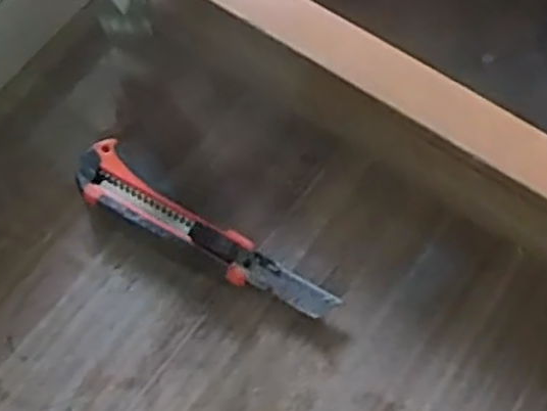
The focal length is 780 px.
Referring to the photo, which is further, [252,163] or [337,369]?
[252,163]

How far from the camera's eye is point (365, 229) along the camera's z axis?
0.514 metres

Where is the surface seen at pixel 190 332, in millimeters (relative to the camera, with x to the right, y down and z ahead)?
(-52, 79, 485)

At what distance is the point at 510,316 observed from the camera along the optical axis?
490 mm

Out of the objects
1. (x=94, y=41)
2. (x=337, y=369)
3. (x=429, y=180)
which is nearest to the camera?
(x=337, y=369)

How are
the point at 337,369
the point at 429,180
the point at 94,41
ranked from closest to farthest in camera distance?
the point at 337,369
the point at 429,180
the point at 94,41

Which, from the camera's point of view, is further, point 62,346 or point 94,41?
point 94,41

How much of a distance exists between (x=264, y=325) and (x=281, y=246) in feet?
0.178

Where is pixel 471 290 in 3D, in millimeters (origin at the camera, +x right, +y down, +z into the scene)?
(125, 54, 494)

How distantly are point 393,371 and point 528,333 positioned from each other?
0.088 metres

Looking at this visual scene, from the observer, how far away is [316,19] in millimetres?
508

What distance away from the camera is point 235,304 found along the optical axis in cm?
49.1

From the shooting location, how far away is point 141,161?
1.741 ft

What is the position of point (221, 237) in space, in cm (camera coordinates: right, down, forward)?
(-3.3, 2.1, 49.7)

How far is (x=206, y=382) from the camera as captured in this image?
473 mm

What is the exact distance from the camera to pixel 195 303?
0.492m

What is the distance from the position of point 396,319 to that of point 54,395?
0.705 ft

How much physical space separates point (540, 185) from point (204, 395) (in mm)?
231

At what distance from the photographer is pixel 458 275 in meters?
0.497

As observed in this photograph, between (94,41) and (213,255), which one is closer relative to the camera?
(213,255)

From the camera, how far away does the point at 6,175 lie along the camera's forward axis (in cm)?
53.1

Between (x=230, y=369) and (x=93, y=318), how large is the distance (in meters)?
0.094

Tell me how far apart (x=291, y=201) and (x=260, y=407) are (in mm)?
138
